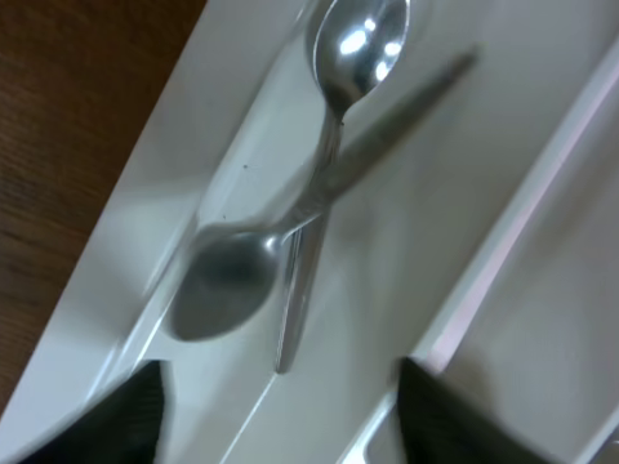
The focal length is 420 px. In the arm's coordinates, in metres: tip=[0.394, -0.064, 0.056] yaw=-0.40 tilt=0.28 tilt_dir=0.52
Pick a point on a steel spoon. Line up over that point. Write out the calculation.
Steel spoon: at (228, 277)
Where the gripper would land: (252, 282)
Offset right in the image ~ -0.009 m
Offset up in the image ~ 0.001 m
Image right, in the arm's axes = (cos(yaw), sin(yaw)) = (cos(-0.40), sin(-0.40)) = (0.921, -0.389)
Image up, in the arm's axes = (-sin(yaw), cos(yaw)) = (0.389, 0.921)
Move = offset right * image right + offset up * image up = -0.009 * (0.921, -0.389) + 0.001 * (0.389, 0.921) = (-0.008, 0.004) m
New position = tip + move = (0.394, -0.064) + (-0.008, 0.004) = (0.386, -0.060) m
Length of the move = sqrt((-0.008)**2 + 0.004**2) = 0.009 m
Lined up before the move (within 0.02 m)? 0.009 < 0.02, so yes
